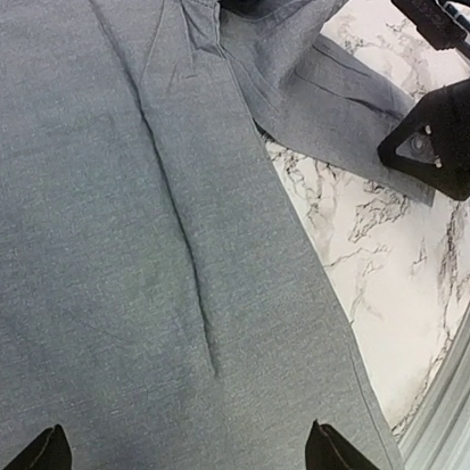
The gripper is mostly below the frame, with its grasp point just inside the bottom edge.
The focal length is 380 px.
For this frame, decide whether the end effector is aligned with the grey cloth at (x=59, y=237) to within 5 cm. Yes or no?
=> no
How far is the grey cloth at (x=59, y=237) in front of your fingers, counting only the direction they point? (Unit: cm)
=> 11.2 cm
